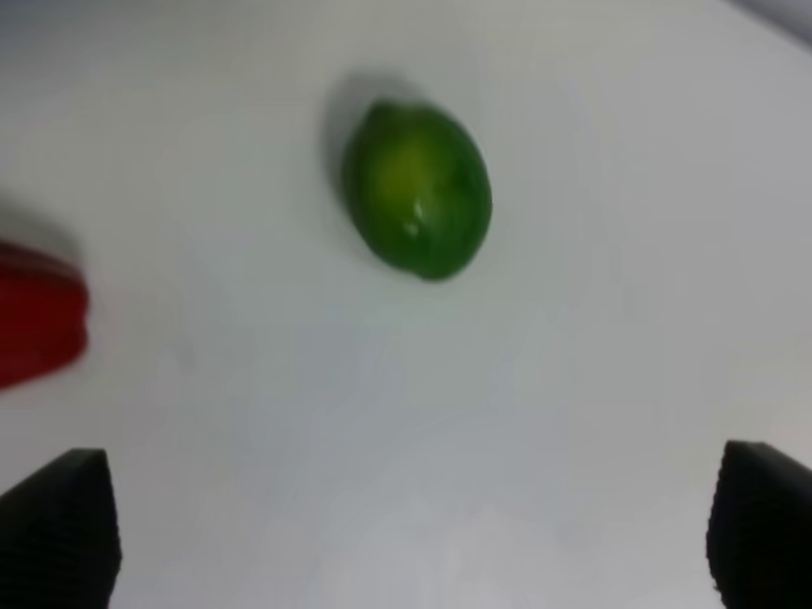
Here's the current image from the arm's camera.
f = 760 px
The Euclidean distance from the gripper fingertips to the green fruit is 21.9 cm.
